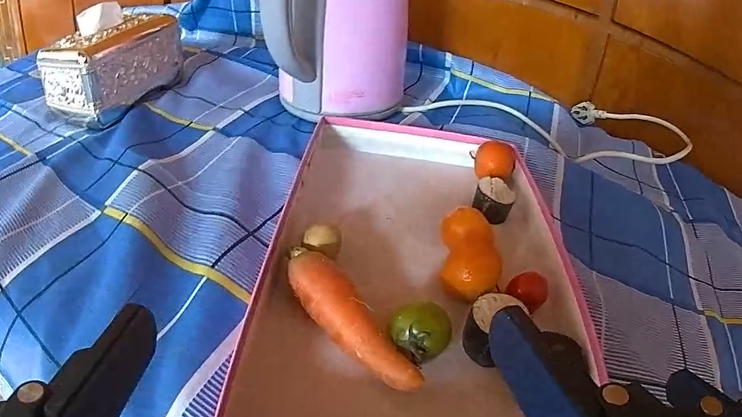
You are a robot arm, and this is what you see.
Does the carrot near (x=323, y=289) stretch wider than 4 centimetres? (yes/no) no
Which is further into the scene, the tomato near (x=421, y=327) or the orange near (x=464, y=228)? orange
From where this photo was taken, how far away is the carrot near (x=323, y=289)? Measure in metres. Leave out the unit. 0.20
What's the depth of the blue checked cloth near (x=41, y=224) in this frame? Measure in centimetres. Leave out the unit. 27
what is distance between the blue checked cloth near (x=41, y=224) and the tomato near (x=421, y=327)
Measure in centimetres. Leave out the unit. 29
